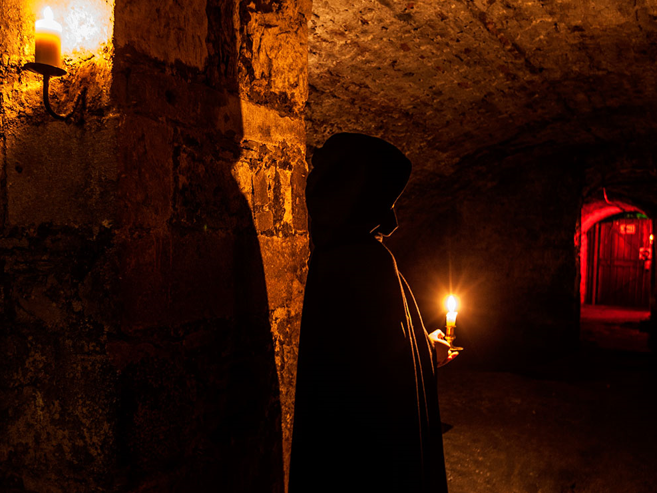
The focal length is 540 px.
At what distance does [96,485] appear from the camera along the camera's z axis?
1.43m

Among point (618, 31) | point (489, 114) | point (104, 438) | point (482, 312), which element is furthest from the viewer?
point (482, 312)

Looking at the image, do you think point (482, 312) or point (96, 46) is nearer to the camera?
point (96, 46)

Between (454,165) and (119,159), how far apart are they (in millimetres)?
4778

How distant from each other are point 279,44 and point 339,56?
1.53m

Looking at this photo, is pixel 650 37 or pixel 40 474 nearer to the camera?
pixel 40 474

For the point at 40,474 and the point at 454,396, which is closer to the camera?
the point at 40,474

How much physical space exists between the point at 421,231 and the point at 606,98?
9.61ft

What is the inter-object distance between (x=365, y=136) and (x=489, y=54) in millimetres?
2531

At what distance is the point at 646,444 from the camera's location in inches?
143

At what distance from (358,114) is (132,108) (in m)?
3.10

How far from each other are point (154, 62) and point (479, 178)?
5464 millimetres

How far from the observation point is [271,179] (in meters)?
2.04

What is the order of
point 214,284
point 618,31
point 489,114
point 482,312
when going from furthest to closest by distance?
point 482,312 > point 489,114 > point 618,31 > point 214,284

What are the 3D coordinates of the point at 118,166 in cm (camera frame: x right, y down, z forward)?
(-55, -21, 141)

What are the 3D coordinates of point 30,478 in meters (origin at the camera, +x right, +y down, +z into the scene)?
(-0.84, 0.66, 1.53)

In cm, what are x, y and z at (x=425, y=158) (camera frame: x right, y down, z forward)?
(95, -87, 536)

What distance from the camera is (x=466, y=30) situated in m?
3.30

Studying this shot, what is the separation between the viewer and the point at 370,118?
4488mm

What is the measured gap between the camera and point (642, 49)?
3.62 meters

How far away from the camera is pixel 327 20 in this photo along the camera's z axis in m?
3.09

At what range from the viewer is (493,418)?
424cm

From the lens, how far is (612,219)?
13.2m
